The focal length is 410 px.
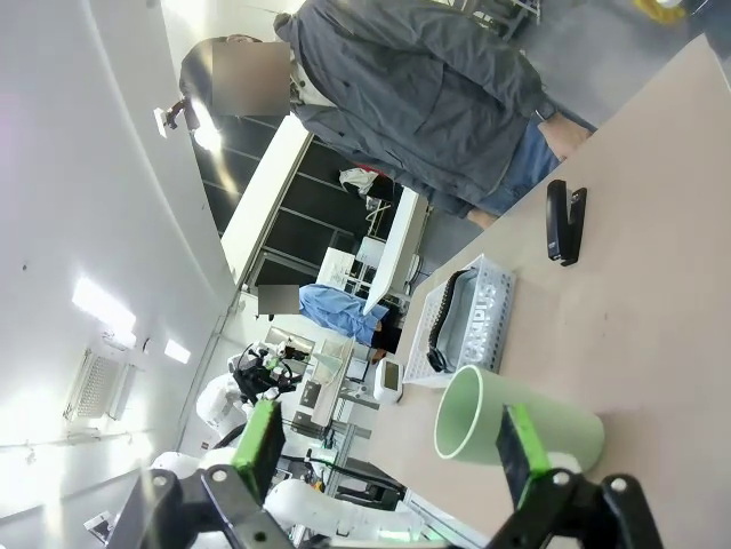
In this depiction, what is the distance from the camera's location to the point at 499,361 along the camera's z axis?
2.073 feet

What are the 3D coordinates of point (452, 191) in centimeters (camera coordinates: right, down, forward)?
(20.2, -21.5, 93.8)

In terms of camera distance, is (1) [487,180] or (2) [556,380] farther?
(1) [487,180]

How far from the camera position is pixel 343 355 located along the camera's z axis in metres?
2.577

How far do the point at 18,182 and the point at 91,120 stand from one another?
57.9 centimetres

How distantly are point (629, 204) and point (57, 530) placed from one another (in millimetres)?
3747

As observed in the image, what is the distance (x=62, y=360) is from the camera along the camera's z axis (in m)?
2.123

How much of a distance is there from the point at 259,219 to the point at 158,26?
12.529 ft

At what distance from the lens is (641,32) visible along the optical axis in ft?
5.661

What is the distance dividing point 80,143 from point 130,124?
17.96 inches

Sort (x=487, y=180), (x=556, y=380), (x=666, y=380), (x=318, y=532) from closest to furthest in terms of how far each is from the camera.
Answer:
(x=666, y=380)
(x=556, y=380)
(x=487, y=180)
(x=318, y=532)

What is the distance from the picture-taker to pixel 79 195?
6.349 ft

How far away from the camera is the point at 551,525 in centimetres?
8.8

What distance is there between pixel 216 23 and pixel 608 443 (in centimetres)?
403.8

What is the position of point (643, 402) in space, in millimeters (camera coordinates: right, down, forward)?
(256, 109, 313)

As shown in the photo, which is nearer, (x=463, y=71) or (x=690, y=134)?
(x=690, y=134)

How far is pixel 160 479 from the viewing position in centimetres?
10.3

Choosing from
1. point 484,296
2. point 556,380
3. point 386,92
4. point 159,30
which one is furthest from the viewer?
point 159,30

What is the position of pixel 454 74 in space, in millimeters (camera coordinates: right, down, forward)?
(177, -421, 753)

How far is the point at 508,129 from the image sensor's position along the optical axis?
2.547 feet

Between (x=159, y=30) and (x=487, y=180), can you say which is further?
(x=159, y=30)

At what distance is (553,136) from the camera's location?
2.275 ft

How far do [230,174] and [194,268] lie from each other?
6.517 ft
